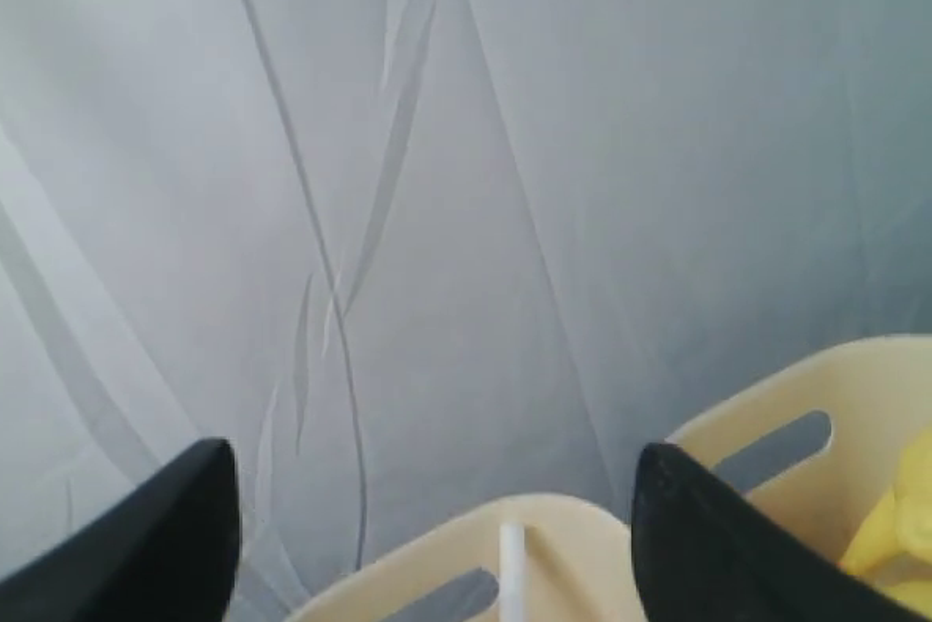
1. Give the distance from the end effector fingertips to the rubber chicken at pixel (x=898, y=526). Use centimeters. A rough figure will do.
That's about 26cm.
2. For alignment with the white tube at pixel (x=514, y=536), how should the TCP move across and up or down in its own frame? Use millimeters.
Move 38mm right and 162mm down.
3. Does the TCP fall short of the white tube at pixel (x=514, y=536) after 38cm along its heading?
No.
